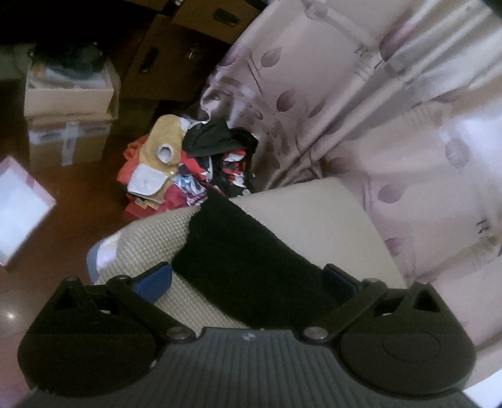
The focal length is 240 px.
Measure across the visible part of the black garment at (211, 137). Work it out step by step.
Actual size ~ 22.7 cm
Opposite edges: (183, 138), (253, 136)
Apparent size = sqrt((253 - 183)**2 + (138 - 136)**2) = 70 px
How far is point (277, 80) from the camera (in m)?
0.648
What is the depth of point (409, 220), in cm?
54.3
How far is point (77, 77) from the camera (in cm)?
47.7
